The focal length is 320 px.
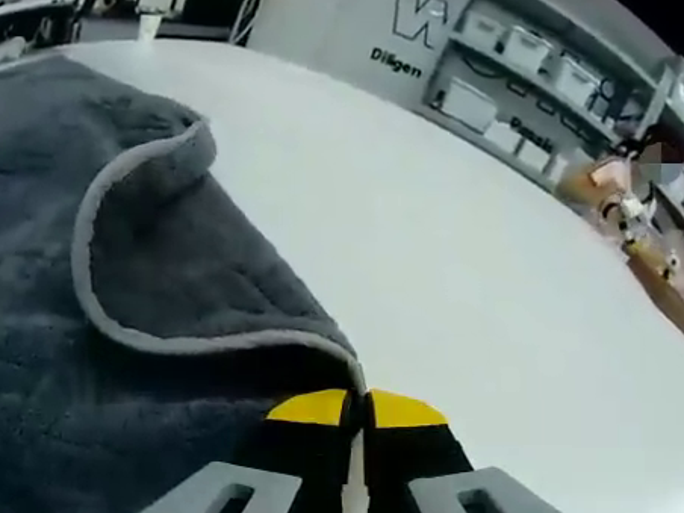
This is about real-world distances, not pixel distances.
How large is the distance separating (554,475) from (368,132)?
493 mm

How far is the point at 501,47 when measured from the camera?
1.653 meters

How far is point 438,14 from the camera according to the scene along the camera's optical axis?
6.548 ft

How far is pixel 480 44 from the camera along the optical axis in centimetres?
158.1

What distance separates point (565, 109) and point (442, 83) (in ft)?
3.625

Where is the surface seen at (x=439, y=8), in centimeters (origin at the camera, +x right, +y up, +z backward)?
(80.1, 204.3, -196.5)

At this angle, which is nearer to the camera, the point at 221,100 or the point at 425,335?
the point at 425,335

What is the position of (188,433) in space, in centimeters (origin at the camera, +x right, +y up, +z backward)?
(-5.6, -6.5, -9.4)

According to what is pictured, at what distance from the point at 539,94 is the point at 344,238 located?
274.9 cm

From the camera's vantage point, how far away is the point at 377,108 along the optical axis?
2.439 feet

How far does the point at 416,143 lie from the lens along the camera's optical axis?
0.572m

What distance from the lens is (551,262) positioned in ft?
1.165

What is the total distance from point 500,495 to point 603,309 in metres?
0.404

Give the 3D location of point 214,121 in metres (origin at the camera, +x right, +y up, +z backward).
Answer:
(-0.136, 0.141, -0.299)

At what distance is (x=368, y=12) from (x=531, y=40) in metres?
1.427

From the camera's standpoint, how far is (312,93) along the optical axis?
0.601 m

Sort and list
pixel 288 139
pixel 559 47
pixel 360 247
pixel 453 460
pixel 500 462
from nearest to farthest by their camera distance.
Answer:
pixel 453 460
pixel 500 462
pixel 360 247
pixel 288 139
pixel 559 47

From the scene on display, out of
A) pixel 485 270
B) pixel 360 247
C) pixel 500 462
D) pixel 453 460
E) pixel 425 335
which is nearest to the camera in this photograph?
pixel 453 460

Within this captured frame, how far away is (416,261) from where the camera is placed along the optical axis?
228 mm

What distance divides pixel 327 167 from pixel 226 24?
3.022m

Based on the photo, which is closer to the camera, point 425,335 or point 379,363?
point 379,363

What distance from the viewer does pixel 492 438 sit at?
0.125 meters

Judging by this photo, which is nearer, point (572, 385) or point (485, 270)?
point (572, 385)
